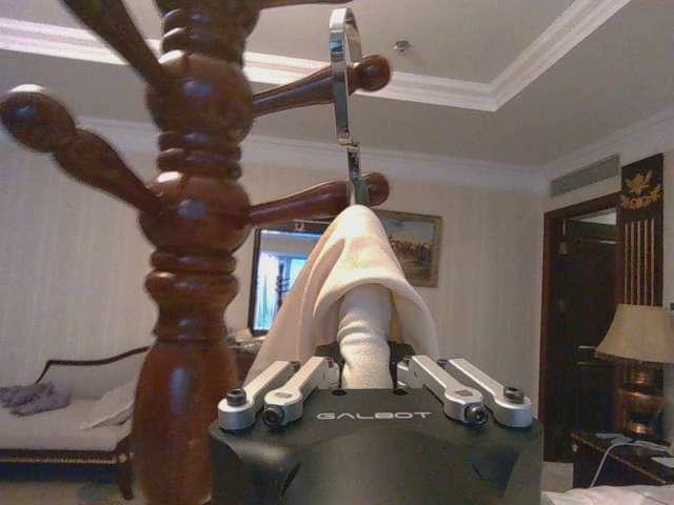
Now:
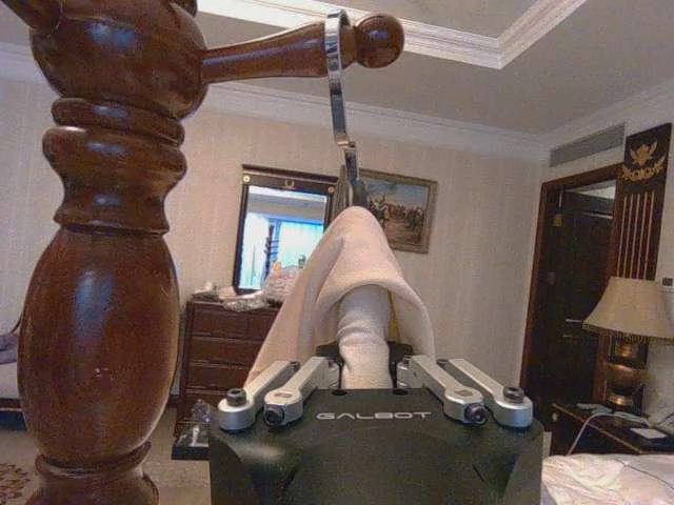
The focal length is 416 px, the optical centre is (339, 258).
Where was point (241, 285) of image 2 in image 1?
[256, 327]
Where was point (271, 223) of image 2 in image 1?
[281, 261]
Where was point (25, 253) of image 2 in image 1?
[50, 302]
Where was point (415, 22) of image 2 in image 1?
[414, 75]
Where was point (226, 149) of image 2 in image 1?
hidden
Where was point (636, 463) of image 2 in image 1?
[657, 494]
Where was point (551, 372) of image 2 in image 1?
[568, 401]
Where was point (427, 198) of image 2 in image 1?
[433, 233]
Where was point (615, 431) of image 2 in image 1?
[636, 461]
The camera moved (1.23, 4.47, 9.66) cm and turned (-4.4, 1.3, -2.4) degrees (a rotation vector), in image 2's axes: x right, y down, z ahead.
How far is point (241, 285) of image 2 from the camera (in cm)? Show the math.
In image 1: (256, 327)
Lens distortion: small
Without the rotation = (256, 327) rotated by (4.4, -1.3, 2.4) degrees = (245, 291)
Parallax in y = 291 - 285 = 6 px, too small to triangulate
Depth: about 317.6 cm
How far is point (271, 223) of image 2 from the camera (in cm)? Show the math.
In image 1: (281, 261)
Lens distortion: small
Without the rotation = (281, 261) rotated by (4.4, -1.3, 2.4) degrees = (272, 226)
Parallax in y = 226 - 223 = 3 px, too small to triangulate
Depth: about 321.6 cm
